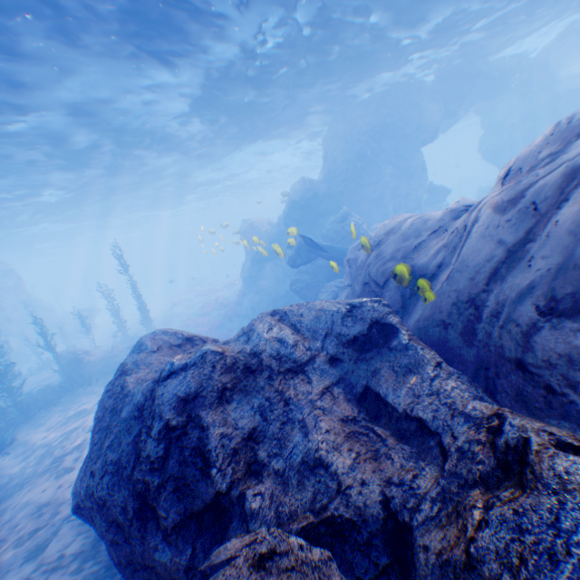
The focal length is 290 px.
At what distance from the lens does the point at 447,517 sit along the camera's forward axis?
2014 mm

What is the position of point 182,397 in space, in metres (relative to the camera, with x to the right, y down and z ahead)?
(-1.20, 1.20, 3.25)

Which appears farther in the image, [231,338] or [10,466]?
[10,466]

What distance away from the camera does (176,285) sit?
6262cm

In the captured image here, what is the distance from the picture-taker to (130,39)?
33.4 feet

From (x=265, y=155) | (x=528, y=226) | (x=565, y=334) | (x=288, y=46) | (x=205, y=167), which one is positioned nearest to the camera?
(x=565, y=334)

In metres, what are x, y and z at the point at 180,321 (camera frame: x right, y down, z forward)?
(-10.64, 3.05, 28.27)

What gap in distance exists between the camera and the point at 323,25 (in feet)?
41.2

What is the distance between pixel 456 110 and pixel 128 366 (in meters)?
30.0

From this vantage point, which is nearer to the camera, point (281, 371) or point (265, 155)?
point (281, 371)

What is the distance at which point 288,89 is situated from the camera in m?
17.3

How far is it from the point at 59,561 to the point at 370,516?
4.66 m

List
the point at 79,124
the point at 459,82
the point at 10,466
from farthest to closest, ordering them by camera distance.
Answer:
1. the point at 459,82
2. the point at 79,124
3. the point at 10,466

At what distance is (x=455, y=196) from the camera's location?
1984 inches

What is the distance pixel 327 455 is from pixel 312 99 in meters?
22.4

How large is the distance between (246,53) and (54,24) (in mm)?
7041

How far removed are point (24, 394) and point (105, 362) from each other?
152 inches

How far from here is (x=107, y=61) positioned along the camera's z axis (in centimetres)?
1088

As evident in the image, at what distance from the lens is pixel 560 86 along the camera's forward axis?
24.8 m

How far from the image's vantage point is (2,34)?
8.62m

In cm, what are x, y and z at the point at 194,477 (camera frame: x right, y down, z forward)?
(-93, 183, 283)

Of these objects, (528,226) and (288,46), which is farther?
(288,46)

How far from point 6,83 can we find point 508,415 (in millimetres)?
16825
